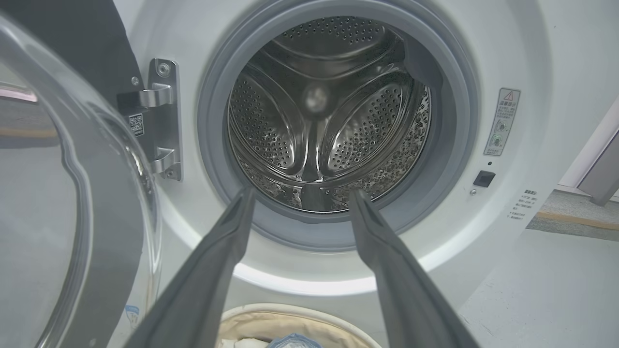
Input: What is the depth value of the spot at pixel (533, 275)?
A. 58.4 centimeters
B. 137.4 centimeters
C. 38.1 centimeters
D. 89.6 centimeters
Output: D
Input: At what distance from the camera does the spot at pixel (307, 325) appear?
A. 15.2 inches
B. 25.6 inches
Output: A
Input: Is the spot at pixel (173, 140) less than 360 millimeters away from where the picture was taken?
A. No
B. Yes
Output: B
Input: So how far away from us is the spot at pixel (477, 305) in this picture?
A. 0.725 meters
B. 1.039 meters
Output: A
